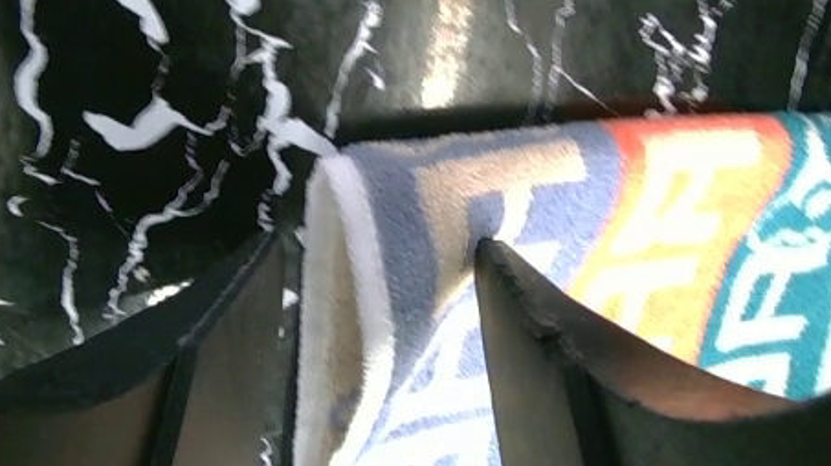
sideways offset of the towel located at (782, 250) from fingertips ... 12 centimeters to the right
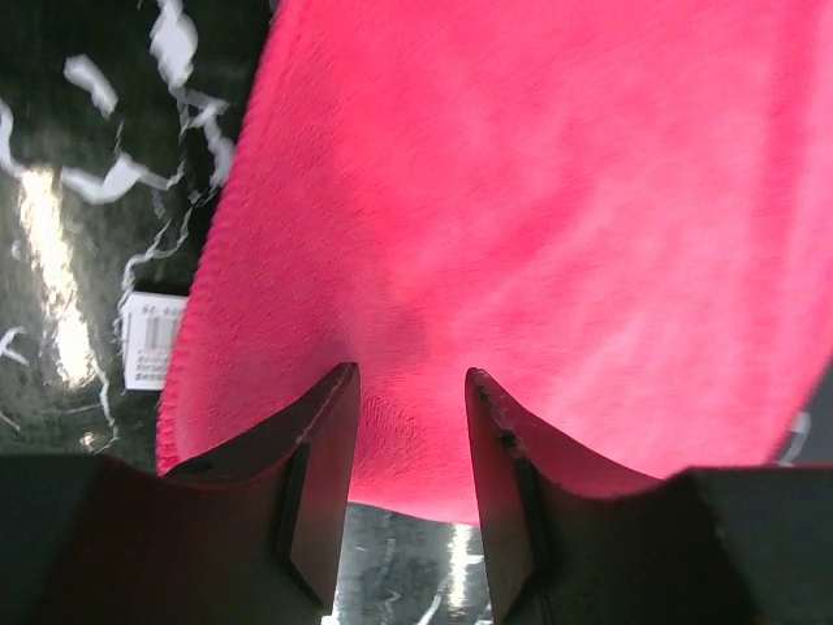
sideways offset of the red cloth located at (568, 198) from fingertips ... 5 centimeters to the right
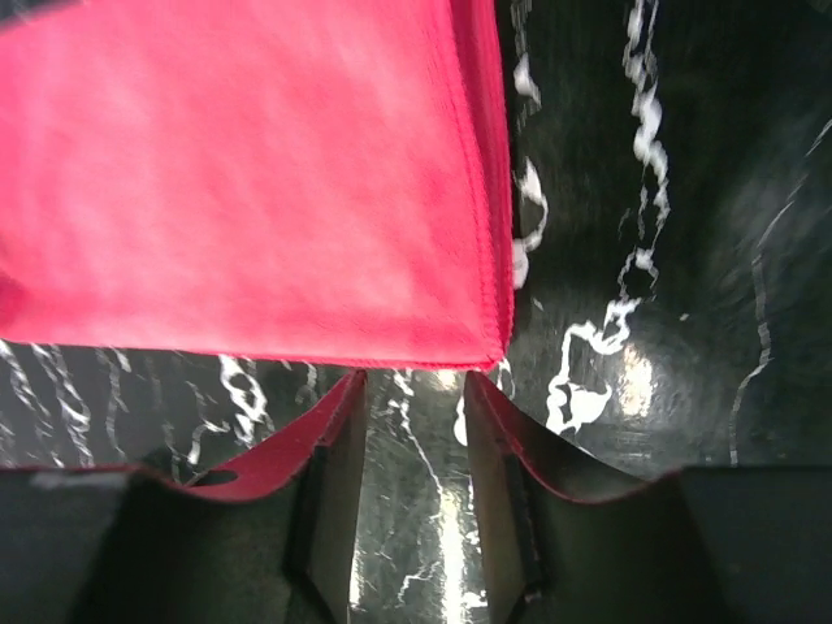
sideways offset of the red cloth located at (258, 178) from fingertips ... 6 centimeters to the left
